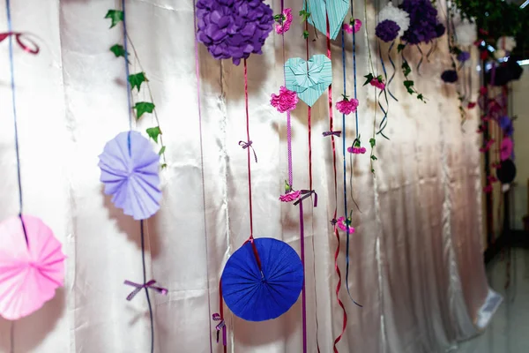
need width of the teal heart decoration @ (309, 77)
Probably around 0.15 m.
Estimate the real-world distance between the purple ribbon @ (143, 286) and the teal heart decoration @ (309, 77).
That's roughly 0.81 m.
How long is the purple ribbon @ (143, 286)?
I'd put the purple ribbon @ (143, 286) at 0.11 m.
